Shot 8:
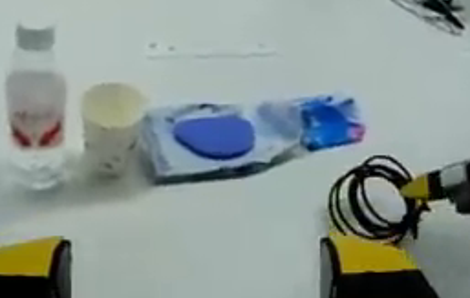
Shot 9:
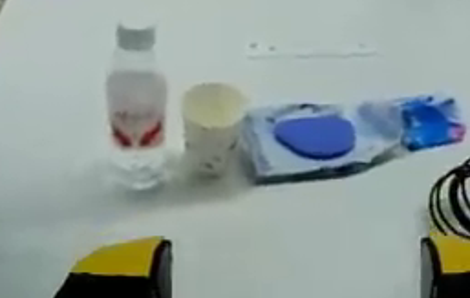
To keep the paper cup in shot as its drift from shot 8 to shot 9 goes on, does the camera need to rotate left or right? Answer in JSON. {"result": "right"}
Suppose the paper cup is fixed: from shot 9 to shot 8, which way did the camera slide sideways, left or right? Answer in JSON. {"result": "right"}
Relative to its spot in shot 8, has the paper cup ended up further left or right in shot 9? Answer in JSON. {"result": "right"}
